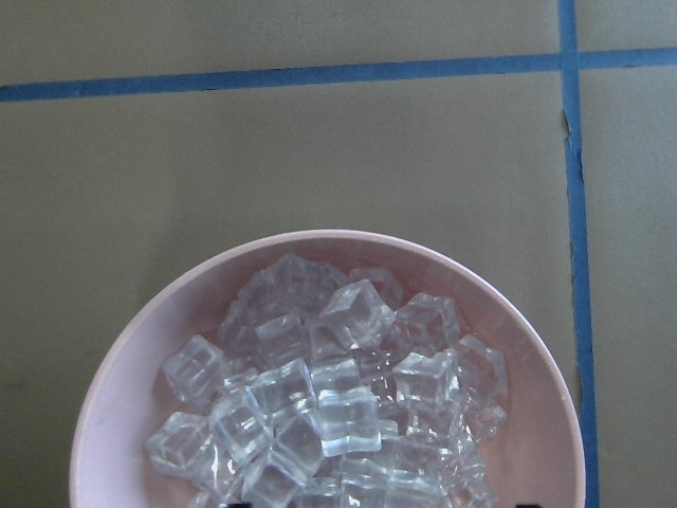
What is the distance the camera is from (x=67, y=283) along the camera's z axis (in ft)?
0.944

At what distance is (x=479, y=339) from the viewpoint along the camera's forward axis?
0.229m

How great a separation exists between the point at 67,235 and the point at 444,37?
25.1 cm

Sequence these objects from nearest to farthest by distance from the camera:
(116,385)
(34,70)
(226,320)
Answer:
1. (116,385)
2. (226,320)
3. (34,70)

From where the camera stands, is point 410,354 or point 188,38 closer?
point 410,354

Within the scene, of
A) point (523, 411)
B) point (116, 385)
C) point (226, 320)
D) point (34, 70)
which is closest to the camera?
point (116, 385)

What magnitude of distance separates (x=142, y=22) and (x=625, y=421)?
0.372 metres

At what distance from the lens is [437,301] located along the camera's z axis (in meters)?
0.230

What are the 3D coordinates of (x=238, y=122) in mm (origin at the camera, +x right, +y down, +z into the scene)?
(-60, -77, 288)

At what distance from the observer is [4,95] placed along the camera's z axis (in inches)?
11.26

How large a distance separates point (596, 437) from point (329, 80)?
265 millimetres

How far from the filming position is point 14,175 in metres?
0.287

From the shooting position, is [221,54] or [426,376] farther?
[221,54]

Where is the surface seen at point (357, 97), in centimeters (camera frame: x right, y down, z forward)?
(1.0, -9.1, 28.8)

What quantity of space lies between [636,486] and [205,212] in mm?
305

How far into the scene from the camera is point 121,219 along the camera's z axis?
0.288m

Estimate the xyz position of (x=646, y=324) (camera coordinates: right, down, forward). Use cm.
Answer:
(18.3, 4.3, 29.1)

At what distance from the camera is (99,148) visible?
0.942 feet

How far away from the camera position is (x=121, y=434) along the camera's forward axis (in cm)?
21.7

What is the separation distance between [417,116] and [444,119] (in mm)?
16

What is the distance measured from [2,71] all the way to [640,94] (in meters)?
0.377

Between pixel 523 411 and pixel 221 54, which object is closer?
pixel 523 411

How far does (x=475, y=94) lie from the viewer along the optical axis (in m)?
0.288
